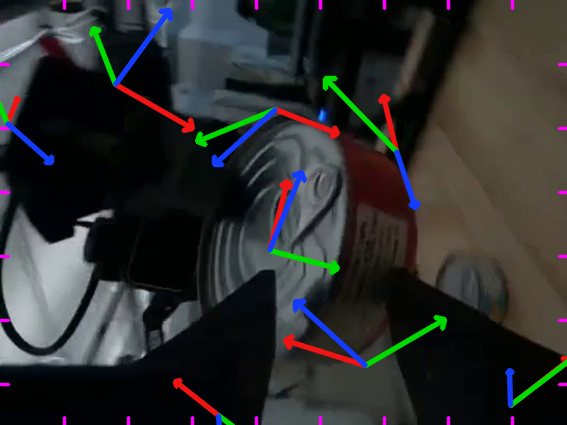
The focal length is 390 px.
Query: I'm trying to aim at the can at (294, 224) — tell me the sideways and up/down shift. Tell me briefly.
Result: 1.1 cm left and 1.1 cm up.
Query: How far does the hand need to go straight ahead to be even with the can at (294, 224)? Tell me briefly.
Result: That'd be 1.5 cm.
